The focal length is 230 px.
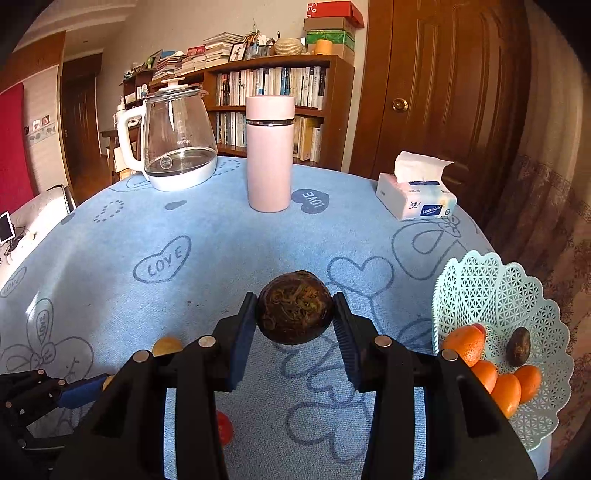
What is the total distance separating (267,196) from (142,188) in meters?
0.26

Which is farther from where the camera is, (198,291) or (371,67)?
(371,67)

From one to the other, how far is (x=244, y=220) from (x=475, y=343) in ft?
0.97

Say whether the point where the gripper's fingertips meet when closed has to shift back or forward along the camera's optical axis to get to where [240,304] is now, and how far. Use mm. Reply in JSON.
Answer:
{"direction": "forward", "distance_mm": 68}

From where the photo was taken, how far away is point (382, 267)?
24.3 cm

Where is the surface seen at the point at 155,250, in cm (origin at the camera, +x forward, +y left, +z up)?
(23.9, 16.7, -1.1)

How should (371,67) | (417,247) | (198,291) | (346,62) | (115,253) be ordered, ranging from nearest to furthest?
(198,291) → (115,253) → (417,247) → (346,62) → (371,67)

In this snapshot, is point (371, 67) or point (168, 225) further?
point (371, 67)

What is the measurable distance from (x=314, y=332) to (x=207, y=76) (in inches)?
57.94

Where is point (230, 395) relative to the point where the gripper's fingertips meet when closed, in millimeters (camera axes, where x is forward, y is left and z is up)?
(2, 46, -73)

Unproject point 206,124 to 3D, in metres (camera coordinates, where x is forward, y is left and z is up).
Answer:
(0.358, 0.160, 0.217)

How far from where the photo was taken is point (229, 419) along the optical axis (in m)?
0.12

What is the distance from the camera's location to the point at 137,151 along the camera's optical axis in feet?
5.05

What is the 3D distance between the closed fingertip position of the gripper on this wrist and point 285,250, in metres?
0.13

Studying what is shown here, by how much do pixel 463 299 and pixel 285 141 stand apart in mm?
280

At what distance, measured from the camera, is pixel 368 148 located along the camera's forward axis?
1.03m

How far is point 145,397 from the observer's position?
4.5 centimetres

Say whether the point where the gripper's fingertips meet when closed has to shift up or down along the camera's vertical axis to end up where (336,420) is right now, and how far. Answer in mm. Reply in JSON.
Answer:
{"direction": "down", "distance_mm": 87}

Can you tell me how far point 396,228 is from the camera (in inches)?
12.08

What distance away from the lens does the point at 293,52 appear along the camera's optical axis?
765 mm

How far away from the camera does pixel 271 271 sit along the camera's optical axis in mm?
232

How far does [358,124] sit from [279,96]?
93.0 centimetres

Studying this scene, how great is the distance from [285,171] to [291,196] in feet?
0.23

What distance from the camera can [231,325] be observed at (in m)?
0.09

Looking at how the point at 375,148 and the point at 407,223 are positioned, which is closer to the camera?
the point at 407,223

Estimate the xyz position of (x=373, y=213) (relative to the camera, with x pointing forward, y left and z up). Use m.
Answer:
(0.340, -0.126, 0.045)

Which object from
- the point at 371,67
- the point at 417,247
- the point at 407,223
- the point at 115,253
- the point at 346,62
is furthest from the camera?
the point at 371,67
